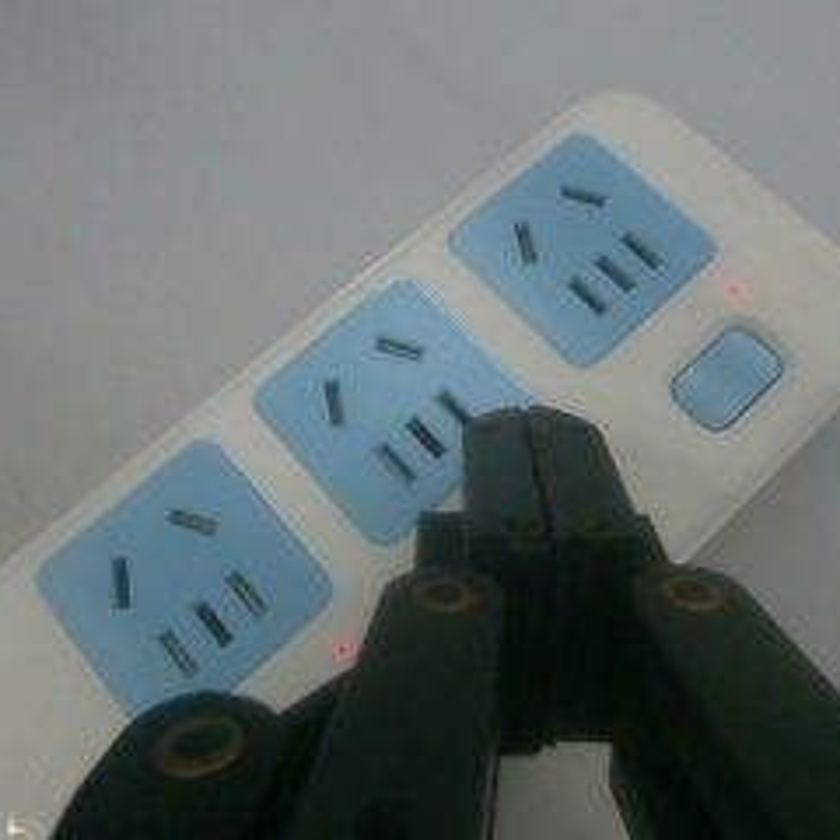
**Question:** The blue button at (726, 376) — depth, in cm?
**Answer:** 12.1 cm

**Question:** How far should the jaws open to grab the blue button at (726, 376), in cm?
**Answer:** 1.1 cm

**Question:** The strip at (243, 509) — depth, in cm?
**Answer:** 11.6 cm

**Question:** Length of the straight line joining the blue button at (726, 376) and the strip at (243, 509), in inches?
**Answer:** 3.1 in

